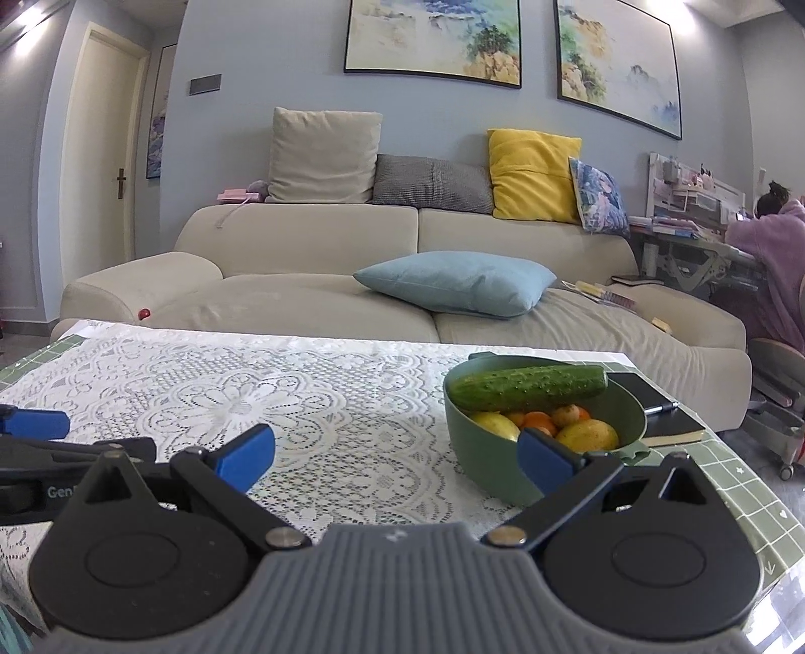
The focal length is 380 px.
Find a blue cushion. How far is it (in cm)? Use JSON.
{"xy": [443, 282], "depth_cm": 86.8}
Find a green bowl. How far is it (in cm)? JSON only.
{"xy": [487, 457], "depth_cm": 27.3}
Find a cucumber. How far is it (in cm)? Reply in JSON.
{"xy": [541, 387], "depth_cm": 32.3}
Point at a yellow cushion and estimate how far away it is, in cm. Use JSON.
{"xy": [529, 169], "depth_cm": 137.0}
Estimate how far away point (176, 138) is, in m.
1.392
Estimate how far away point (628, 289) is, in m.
1.232
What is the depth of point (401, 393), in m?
0.497
